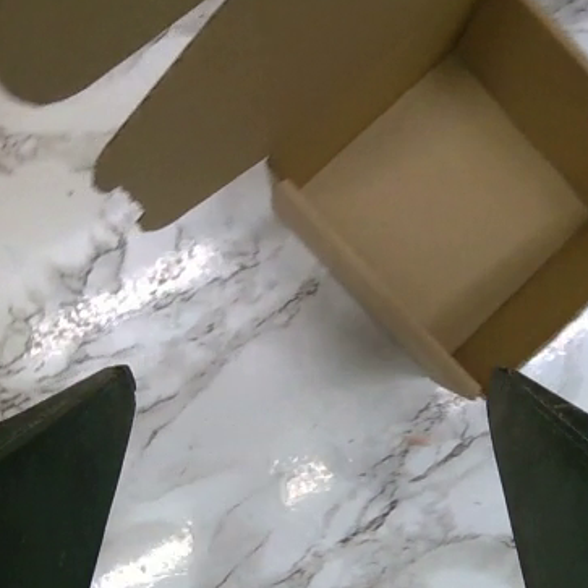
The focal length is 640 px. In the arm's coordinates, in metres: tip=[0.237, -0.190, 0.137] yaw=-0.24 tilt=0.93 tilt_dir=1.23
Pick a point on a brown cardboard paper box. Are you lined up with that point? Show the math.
Brown cardboard paper box: pixel (462, 166)
Where the gripper would land if lowered vertically: (283, 363)
Error right in the picture ≈ 0.080 m
Error up in the picture ≈ 0.086 m
Picture right, in the arm's axes = (cos(yaw), sin(yaw)) = (cos(-0.24), sin(-0.24)) = (0.971, -0.238)
Picture up, in the arm's axes = (-sin(yaw), cos(yaw)) = (0.238, 0.971)
Move = error right × picture right + error up × picture up = 0.080 × (0.971, -0.238) + 0.086 × (0.238, 0.971) = (0.098, 0.064) m
Goal = tip + move = (0.237, -0.190) + (0.098, 0.064) = (0.335, -0.126) m
Distance to move = √(0.098² + 0.064²) = 0.117 m
Lined up (within 0.02 m)? 0.117 ≥ 0.02, so no
